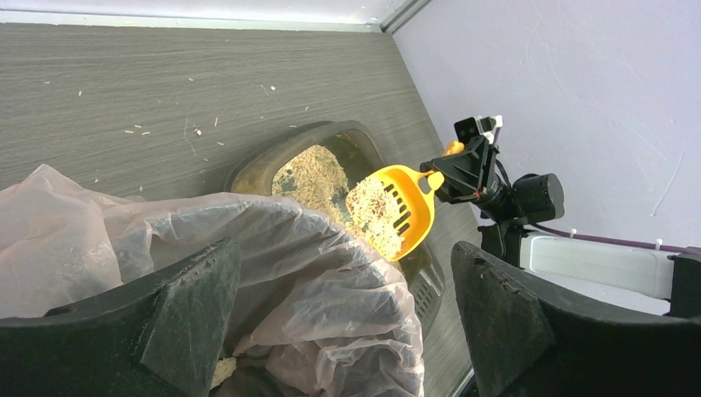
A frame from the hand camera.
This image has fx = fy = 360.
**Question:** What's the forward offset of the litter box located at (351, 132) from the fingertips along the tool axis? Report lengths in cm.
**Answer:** 32.5

